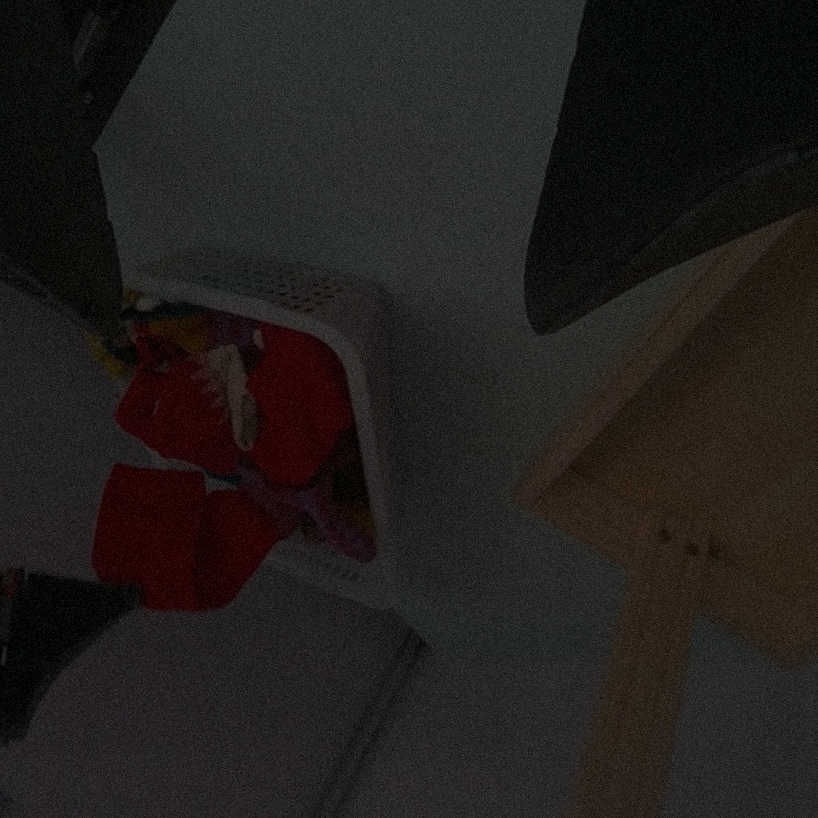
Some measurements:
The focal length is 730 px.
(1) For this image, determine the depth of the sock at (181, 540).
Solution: 544 mm
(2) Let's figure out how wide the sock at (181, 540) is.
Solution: 129 mm
